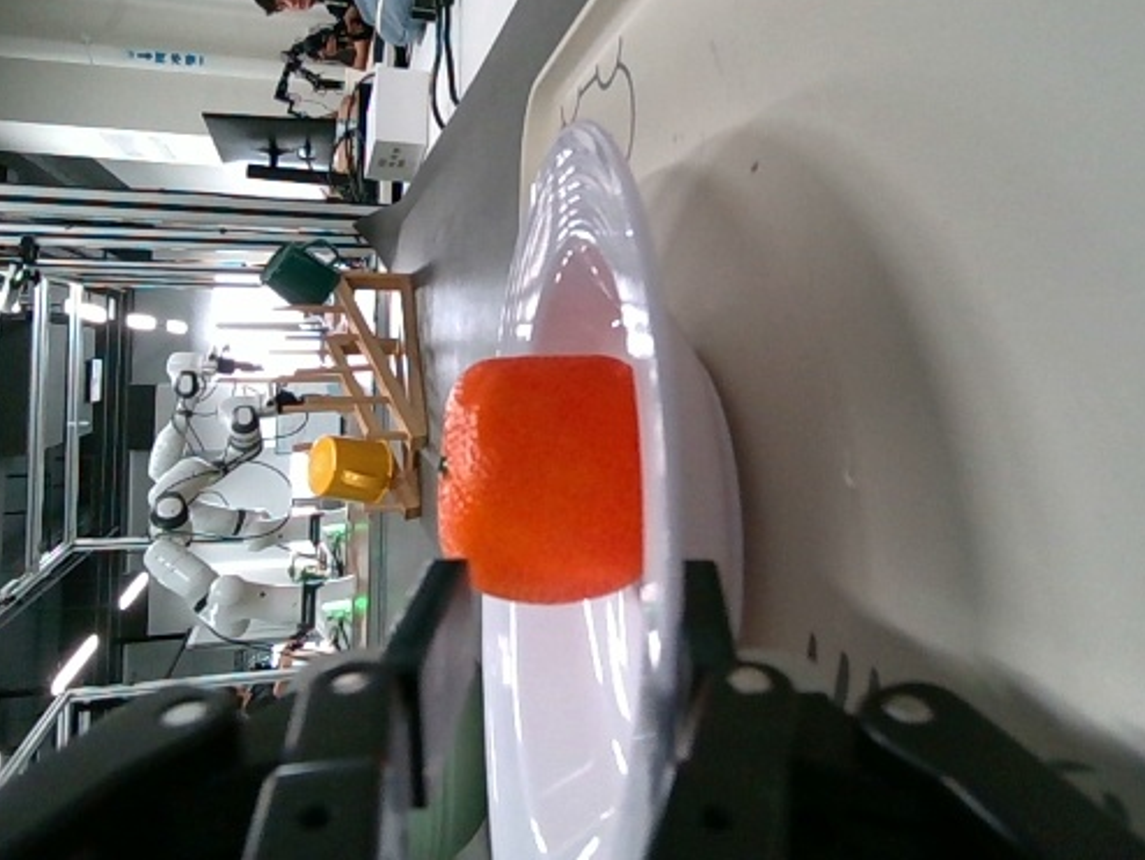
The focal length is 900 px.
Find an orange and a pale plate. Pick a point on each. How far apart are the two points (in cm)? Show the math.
Orange: pixel (538, 487), depth ≈ 20.7 cm
Pale plate: pixel (580, 675), depth ≈ 27.8 cm
Gap across the image ≈ 7.3 cm
Depth gap = 27.8 − 20.7 = 7.1 cm
Total distance = √(gap across the image² + depth gap²) = √(7.3² + 7.1²) = 10.2 cm
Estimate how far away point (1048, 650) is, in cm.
11.7
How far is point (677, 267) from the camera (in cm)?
25.4
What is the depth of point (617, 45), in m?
0.315
